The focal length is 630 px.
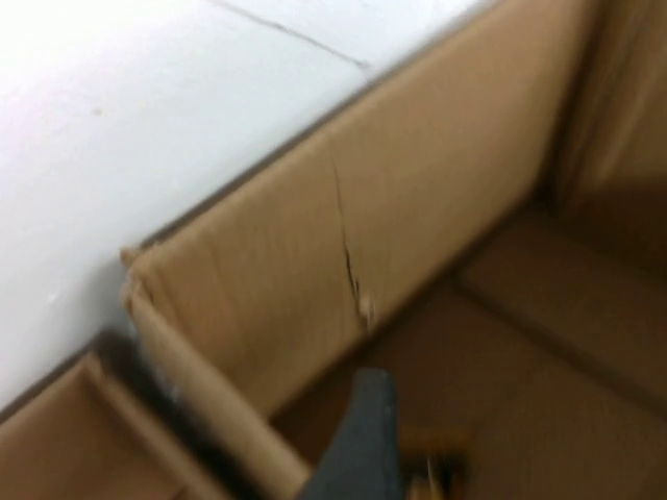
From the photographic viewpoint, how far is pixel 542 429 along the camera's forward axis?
372 millimetres

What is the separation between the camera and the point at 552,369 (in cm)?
39.5

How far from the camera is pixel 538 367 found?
0.396 m

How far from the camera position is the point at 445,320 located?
417mm

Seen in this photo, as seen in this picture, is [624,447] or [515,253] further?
[515,253]

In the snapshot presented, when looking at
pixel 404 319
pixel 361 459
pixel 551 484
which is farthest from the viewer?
pixel 404 319

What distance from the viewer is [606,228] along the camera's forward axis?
1.498ft

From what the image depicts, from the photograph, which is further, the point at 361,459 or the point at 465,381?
the point at 465,381

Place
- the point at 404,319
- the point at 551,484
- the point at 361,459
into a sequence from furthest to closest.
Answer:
the point at 404,319, the point at 551,484, the point at 361,459

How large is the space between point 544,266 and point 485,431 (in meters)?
0.134

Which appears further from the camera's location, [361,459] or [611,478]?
[611,478]

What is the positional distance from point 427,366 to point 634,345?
0.133 metres

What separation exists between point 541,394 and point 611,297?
9.3 centimetres

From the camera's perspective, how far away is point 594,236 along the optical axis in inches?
18.03

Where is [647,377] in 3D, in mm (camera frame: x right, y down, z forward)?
(195, 73, 390)

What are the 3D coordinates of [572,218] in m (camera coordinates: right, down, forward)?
(0.179, -0.030, 0.467)

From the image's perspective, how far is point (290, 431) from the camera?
371 millimetres

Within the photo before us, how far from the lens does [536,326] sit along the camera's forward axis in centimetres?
41.4

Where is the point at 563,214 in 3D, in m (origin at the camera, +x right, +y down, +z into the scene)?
(0.174, -0.033, 0.472)

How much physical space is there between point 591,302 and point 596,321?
0.015m

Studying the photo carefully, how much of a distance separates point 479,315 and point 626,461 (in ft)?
0.393

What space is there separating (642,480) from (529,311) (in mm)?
119

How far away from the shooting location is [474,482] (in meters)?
0.352
